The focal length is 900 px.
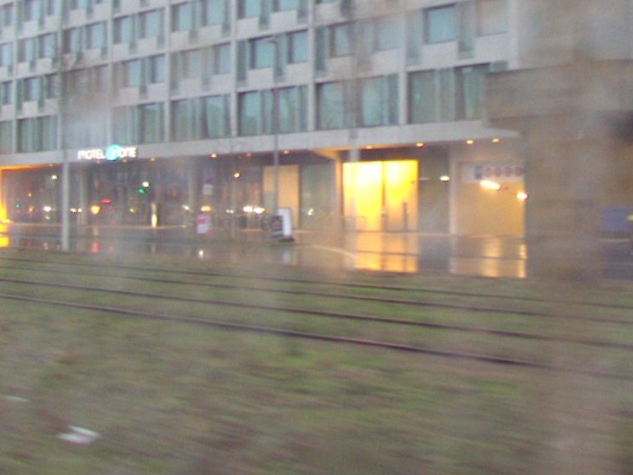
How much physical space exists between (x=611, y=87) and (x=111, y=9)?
35.2 m

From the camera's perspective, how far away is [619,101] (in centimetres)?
3245

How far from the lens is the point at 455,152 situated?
42.7 m

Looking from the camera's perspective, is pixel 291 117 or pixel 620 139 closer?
pixel 620 139

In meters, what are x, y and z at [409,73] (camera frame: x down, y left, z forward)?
(-7.45, -4.37, 41.73)

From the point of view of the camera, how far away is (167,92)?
174 feet

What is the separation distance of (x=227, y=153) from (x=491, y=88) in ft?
61.4

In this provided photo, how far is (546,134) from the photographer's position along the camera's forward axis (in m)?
39.3

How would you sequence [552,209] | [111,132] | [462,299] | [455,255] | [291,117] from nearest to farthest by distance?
1. [462,299]
2. [552,209]
3. [455,255]
4. [291,117]
5. [111,132]

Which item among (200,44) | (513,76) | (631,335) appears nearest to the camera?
(631,335)

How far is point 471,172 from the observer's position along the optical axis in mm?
42544

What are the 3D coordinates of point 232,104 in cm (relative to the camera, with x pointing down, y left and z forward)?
(-720, 463, 4945)

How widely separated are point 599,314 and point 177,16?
46155 millimetres

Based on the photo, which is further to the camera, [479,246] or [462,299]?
[479,246]

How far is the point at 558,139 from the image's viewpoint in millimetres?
40105

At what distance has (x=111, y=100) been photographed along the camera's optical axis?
56.9 m

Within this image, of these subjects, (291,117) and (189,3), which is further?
(189,3)

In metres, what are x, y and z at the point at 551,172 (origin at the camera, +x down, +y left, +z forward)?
(-2.85, -10.39, 39.74)

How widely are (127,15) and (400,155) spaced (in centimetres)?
2155

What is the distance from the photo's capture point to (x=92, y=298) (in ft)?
41.5

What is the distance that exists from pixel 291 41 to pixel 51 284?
111 ft

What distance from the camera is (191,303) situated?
40.4 ft

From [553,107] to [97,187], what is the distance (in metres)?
51.1
